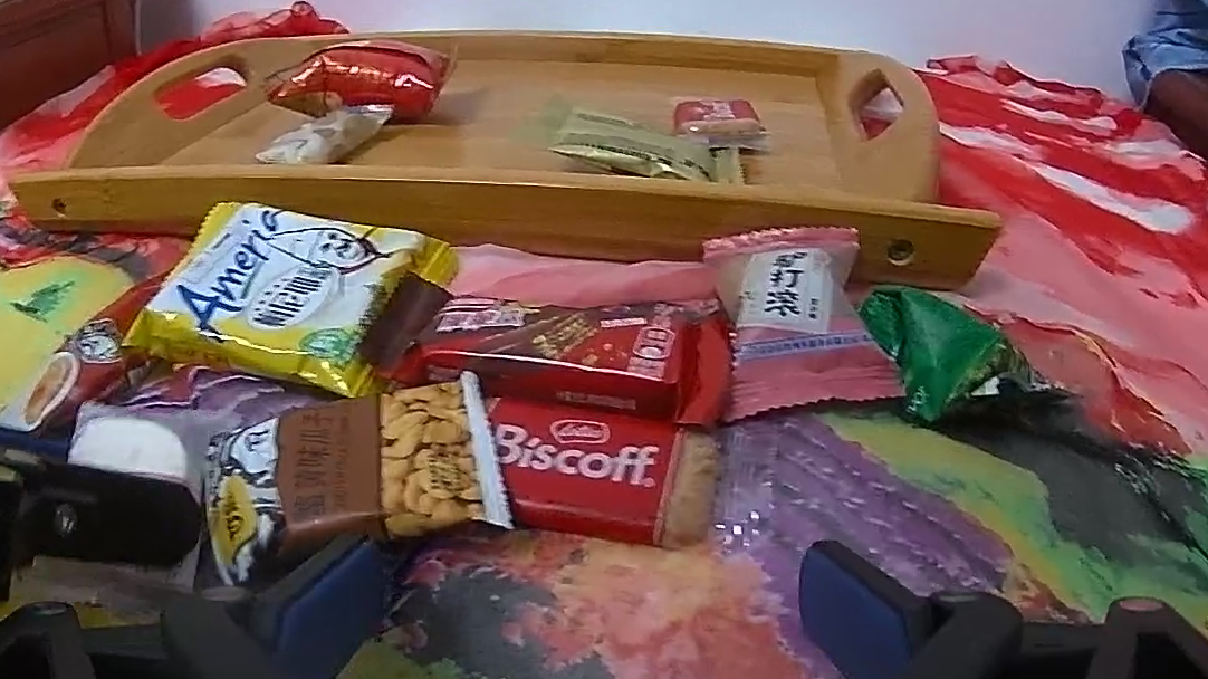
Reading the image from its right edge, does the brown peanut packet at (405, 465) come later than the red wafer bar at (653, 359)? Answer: Yes.
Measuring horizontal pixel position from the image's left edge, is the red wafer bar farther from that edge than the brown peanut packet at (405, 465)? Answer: Yes.
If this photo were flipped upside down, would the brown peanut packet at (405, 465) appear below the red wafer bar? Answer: No.
